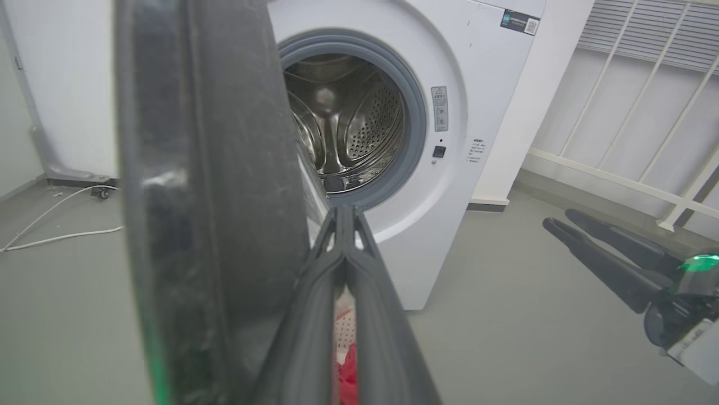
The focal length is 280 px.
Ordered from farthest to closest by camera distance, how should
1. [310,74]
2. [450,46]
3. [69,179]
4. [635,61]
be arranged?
[635,61], [69,179], [310,74], [450,46]

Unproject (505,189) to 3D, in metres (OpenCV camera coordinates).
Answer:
(0.734, -0.022, 1.356)

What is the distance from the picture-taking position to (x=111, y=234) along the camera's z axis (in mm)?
876

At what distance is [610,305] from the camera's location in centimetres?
91.7

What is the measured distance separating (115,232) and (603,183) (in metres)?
2.348

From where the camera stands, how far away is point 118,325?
62.6cm

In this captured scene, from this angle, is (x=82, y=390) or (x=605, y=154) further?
(x=605, y=154)

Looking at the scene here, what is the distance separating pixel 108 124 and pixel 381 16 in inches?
40.96

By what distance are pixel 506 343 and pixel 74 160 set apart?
1.586 m

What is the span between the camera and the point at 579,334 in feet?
2.622

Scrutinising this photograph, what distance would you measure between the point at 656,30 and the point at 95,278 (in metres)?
2.476

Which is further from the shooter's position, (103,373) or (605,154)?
(605,154)

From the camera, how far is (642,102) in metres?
1.337

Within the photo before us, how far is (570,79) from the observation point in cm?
152.1

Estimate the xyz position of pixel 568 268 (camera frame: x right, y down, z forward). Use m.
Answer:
(0.837, 0.293, 1.071)

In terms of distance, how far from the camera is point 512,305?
86.7cm

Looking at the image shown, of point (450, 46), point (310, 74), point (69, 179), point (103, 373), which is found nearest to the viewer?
point (450, 46)

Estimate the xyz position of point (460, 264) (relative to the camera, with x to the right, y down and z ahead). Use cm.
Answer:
(37.5, 25.4, 100.3)

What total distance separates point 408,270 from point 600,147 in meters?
1.599

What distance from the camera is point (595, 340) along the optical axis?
2.571 feet

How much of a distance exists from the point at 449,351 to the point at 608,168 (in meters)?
1.550

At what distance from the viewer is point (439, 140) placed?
1.733 ft

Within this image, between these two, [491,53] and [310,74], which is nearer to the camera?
[491,53]
